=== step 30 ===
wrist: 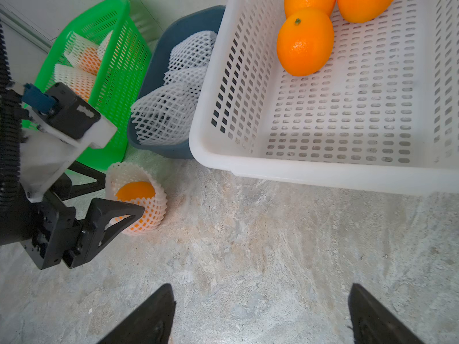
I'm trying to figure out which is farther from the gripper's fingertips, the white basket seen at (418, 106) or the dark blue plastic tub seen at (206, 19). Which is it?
dark blue plastic tub
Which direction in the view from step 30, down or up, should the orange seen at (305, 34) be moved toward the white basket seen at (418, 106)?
down
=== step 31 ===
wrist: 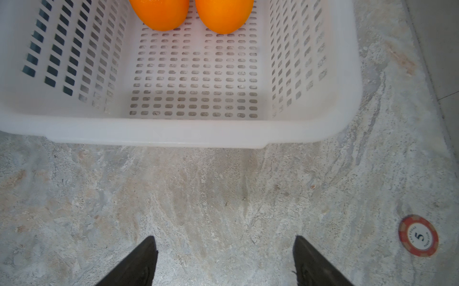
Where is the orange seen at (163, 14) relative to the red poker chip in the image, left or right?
left
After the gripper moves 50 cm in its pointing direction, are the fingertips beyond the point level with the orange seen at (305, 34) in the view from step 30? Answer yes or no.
Yes
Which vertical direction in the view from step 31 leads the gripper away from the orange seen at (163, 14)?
down
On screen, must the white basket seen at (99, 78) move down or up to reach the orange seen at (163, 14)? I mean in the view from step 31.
up
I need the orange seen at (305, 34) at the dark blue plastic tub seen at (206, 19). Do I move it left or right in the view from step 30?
left
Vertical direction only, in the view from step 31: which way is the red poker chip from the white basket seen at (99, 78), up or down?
down
